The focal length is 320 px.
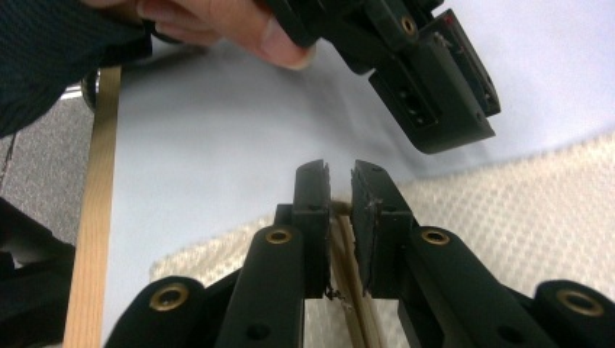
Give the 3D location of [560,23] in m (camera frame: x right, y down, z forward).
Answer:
(0.146, -0.087, 0.180)

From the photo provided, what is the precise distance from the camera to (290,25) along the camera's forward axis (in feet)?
0.344

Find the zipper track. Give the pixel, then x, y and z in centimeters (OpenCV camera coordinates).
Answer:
(347, 289), at (1.3, 3.6, 9.9)

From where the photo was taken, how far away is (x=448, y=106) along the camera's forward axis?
0.098 m

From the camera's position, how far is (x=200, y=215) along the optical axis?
14.1 centimetres

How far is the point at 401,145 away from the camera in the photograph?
14.8 centimetres

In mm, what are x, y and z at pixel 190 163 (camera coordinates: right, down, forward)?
(-57, -6, 154)

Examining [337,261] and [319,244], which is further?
[337,261]

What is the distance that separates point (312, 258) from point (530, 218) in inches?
3.93

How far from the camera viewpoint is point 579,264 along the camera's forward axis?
114 mm

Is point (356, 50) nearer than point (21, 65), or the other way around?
point (356, 50)

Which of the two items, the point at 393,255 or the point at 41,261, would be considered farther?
the point at 41,261

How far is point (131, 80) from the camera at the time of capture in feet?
0.603

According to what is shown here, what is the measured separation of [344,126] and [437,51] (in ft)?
0.224

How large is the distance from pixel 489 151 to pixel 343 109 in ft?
0.234

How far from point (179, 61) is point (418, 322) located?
0.187m

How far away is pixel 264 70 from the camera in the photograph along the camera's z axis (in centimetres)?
18.0

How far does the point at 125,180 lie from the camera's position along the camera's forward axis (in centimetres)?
15.2
